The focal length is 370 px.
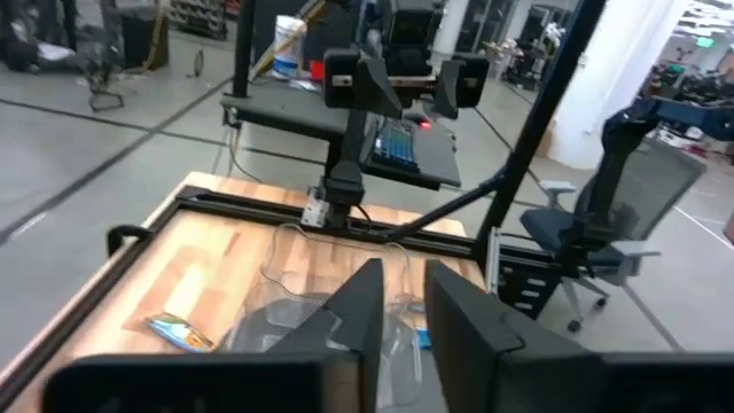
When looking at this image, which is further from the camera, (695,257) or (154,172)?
(695,257)

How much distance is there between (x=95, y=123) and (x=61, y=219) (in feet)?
3.14

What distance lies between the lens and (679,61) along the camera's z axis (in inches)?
136.86

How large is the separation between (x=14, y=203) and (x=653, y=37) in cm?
466.2

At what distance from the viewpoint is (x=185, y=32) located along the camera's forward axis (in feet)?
13.47

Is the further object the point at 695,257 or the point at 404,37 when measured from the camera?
the point at 695,257

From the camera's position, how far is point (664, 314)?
208.4 centimetres

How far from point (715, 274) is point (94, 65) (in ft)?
15.98

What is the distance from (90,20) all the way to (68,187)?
221.1cm

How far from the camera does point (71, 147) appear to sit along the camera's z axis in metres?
2.11

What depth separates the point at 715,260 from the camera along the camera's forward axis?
268.6cm

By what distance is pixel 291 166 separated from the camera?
242.6 cm

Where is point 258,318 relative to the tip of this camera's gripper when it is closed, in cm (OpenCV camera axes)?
(-18.0, 14.6, 45.4)

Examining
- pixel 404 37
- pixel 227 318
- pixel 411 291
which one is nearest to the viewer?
pixel 404 37

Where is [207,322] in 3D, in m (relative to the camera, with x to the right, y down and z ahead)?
(-0.241, 0.167, 0.546)

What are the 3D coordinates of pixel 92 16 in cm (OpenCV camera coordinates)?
(-238.5, -165.9, 315.3)

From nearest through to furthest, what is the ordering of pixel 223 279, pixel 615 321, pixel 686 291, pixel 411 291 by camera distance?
pixel 223 279 → pixel 411 291 → pixel 615 321 → pixel 686 291

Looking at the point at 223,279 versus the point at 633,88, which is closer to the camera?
the point at 223,279

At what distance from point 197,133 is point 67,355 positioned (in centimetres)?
234.4

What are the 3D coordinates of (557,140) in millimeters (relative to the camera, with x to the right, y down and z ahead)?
(1967, -728, 3873)

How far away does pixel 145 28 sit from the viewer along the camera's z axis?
3.36m

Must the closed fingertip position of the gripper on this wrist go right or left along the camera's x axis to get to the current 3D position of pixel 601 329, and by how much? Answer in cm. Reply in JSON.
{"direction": "right", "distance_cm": 117.4}

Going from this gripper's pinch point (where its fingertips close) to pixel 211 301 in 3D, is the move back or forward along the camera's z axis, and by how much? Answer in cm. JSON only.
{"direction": "forward", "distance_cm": 46.8}

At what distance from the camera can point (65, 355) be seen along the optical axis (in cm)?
46.4

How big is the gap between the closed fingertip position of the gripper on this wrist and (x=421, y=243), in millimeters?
707

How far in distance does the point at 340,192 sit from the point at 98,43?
11.951 feet

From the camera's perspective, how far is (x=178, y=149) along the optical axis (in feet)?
7.68
